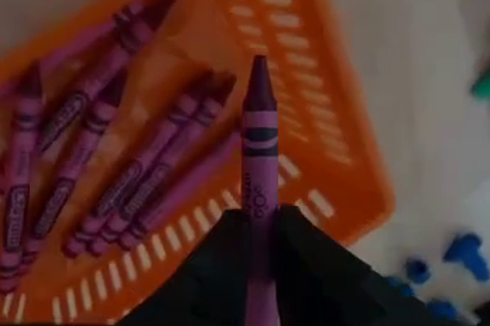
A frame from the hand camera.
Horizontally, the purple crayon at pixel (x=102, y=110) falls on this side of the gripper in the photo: left
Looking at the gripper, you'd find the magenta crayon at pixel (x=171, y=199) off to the left in this shot.
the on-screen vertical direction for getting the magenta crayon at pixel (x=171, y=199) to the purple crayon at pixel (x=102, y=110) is up
